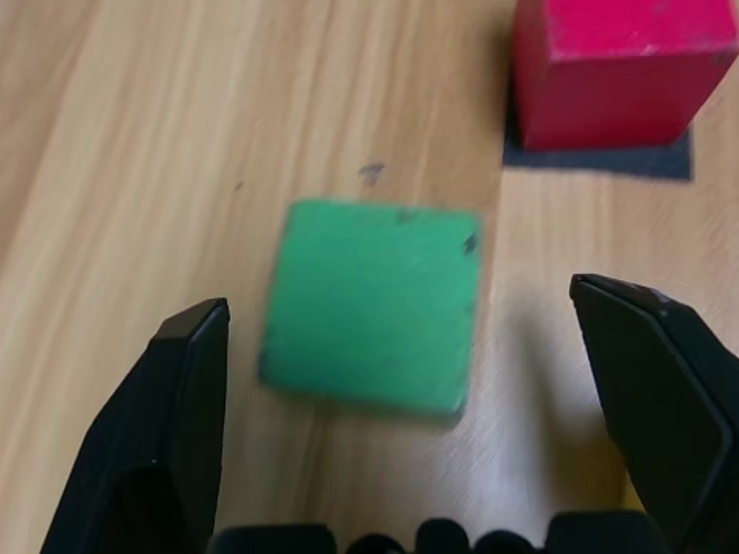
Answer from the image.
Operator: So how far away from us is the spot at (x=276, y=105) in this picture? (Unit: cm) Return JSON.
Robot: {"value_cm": 19.1}
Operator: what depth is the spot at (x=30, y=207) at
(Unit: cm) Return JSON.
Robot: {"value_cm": 18.4}
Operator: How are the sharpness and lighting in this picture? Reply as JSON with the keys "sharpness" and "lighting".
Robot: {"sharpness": "somewhat blurry", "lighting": "bright enough to see clearly, with soft shadows"}
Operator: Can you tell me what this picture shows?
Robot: A gripper's two dark fingers are on either side of a green block on a wooden surface, with a red block on a dark square patch nearby.
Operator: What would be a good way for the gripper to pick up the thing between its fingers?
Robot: Close gently on opposite sides, then lift.
